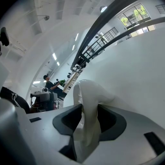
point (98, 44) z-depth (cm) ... 313.4
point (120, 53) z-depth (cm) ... 18.2
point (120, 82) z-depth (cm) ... 11.2
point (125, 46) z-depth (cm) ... 16.5
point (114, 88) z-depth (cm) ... 12.0
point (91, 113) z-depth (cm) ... 9.0
